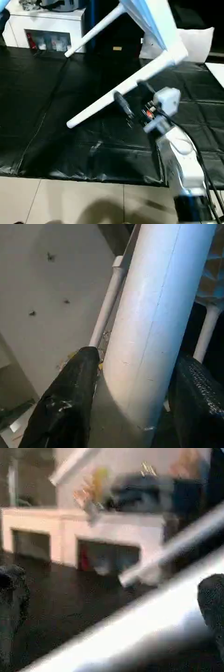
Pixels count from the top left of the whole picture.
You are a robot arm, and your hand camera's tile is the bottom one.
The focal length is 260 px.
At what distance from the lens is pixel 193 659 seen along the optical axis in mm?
361

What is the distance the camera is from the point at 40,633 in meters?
0.42

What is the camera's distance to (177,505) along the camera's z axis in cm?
74.2

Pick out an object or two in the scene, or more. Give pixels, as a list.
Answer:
- leg (147, 630)

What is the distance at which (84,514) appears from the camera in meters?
0.85

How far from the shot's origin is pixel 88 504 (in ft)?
2.74

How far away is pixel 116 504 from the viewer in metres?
0.80

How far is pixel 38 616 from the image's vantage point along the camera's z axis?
1.598 feet

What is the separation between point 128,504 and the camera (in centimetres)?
78.4
